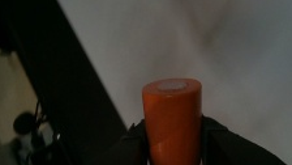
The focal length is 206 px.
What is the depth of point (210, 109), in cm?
18.5
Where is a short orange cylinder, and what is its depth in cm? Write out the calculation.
Pixel: (172, 126)
Endpoints: (146, 128), (200, 128)
Apparent span = 200 - 146 = 54 px
Real span ≈ 2.8 cm
Distance = focal length · real span / apparent span = 206 · 2.8 / 54 = 10.7 cm
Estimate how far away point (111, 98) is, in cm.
23.6
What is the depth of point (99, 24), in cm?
23.2
